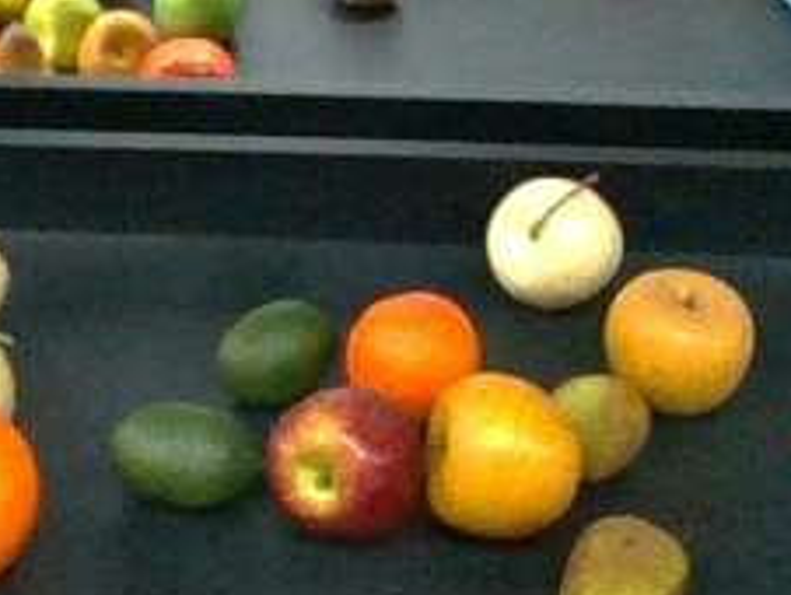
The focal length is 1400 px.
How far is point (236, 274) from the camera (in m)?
0.978
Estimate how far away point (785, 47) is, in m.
1.434
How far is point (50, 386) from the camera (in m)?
0.861
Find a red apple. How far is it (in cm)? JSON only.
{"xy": [344, 460], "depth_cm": 71.0}
